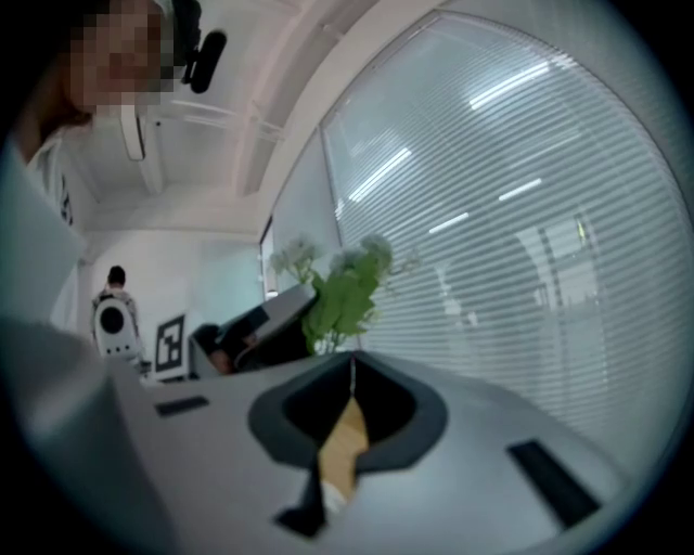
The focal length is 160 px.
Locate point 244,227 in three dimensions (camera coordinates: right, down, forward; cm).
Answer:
(-180.9, -80.1, 247.1)

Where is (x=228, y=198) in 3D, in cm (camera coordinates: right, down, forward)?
(-219.4, -135.2, 240.1)

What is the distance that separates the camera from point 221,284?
1.928 meters

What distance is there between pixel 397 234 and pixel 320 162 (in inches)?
29.78

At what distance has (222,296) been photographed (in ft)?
6.226

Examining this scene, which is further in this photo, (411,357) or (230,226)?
(230,226)

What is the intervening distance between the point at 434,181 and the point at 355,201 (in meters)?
0.349

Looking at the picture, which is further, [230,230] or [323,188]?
[230,230]

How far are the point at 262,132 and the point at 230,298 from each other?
2.222 meters

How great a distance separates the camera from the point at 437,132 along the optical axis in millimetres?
374

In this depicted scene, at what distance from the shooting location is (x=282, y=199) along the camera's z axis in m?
1.462

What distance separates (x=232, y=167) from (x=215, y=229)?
1060 millimetres

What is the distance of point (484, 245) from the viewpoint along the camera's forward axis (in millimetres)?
319

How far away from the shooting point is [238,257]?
2.158 meters

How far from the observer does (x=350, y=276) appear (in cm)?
16.1

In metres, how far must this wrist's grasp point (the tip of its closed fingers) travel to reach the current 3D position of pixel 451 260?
0.399

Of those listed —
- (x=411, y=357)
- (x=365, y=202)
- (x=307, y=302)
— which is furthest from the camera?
(x=365, y=202)

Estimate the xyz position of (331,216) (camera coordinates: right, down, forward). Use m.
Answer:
(-0.093, -0.288, 0.791)

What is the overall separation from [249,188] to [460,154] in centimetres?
326.0

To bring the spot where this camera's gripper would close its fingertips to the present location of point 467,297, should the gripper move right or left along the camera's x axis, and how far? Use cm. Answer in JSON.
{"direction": "right", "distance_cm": 30.0}

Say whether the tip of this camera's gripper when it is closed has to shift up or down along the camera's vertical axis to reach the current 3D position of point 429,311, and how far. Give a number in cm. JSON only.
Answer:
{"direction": "down", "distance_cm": 5.5}

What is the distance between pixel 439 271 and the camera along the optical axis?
411mm

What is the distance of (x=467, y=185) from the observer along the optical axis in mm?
336

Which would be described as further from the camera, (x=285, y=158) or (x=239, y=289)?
(x=239, y=289)

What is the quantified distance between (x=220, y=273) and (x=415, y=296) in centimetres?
250.8

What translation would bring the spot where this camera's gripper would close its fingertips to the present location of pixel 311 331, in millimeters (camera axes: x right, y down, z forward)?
(-32, 6, 53)

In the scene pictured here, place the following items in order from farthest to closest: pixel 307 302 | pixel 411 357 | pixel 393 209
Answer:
pixel 393 209, pixel 411 357, pixel 307 302
